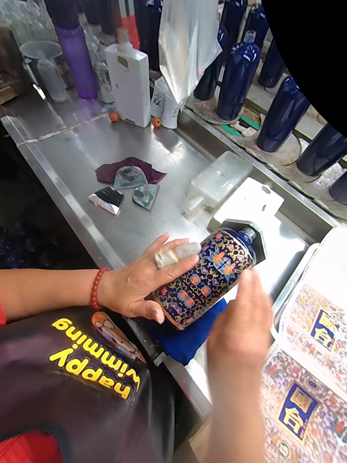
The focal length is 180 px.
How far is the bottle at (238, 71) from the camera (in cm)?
51.8
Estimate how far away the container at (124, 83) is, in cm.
51.6
